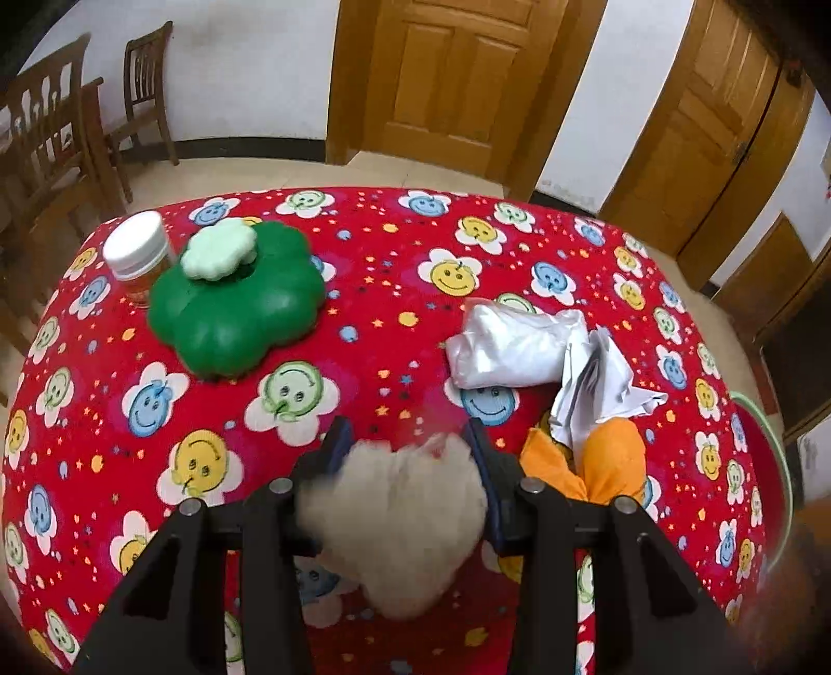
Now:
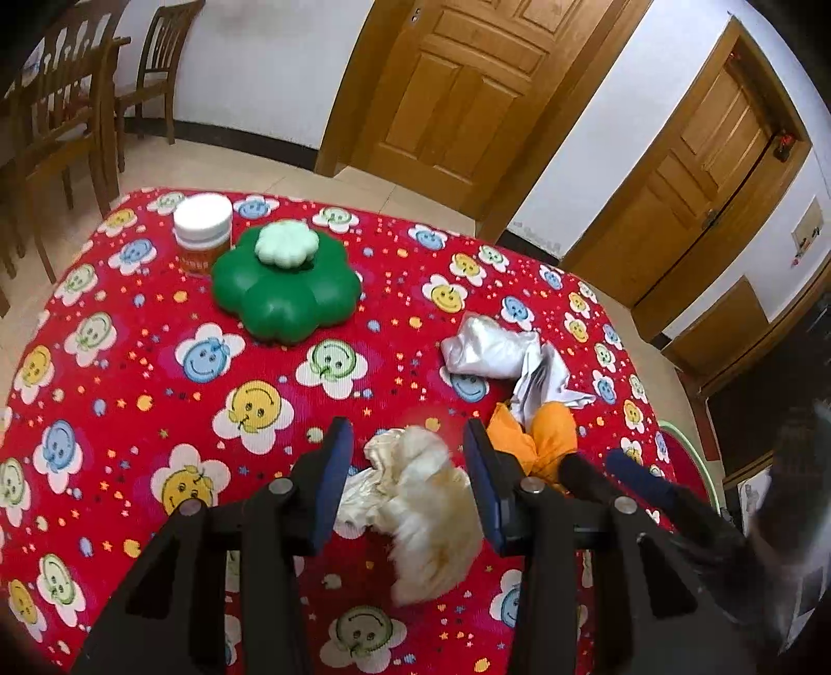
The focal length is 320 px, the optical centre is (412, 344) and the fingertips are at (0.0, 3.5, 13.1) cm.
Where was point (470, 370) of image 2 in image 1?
[487, 381]
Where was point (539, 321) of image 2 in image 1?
[582, 289]
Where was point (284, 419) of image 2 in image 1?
[233, 479]
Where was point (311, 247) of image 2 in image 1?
[244, 248]
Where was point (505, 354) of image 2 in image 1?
[536, 352]
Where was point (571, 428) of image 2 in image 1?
[637, 456]
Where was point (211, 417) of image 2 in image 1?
[155, 479]
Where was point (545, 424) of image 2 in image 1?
[600, 459]
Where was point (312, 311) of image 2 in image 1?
[256, 329]
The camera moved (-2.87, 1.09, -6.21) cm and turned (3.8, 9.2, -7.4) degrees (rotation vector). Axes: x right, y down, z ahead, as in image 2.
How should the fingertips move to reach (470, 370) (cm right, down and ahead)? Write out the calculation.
Match in image 1: (487, 381)
Lens distortion: small
Without the rotation = (487, 381) rotated by (-3.8, -9.2, 7.4) degrees = (428, 408)
Shift in x = 428 - 470 = -42 px
Pixels from centre = 428 - 412 = 16 px
Depth = (focal length · move right - pixels from centre · move ahead) / shift = (320 · (-2.87) - 16 · (-6.21)) / (-42) = (-918.4 - (-99.36)) / (-42) = -819.04 / (-42) = 19.5 cm
Right of the camera = (x - centre x) · depth / focal length = (470 - 412) · 19.5 / 320 = 3.5 cm
Down from the camera = (y - centre y) · depth / focal length = (370 - 344) · 19.5 / 320 = 1.6 cm
Offset = (right, down, depth) - fingertips = (3.5, 1.6, 19.5) - (0.0, 3.5, 13.1) = (3.5, -1.9, 6.4) cm
Between the fingers? no
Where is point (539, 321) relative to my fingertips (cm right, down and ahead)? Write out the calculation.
Match in image 1: (582, 289)
Lens distortion: too large to triangulate
Depth ≈ 28.5 cm
Right of the camera ≈ 12.0 cm
Down from the camera ≈ -2.2 cm
Offset = (right, down, depth) - fingertips = (12.0, -2.2, 28.5) - (0.0, 3.5, 13.1) = (12.0, -5.7, 15.4) cm
Between the fingers? no
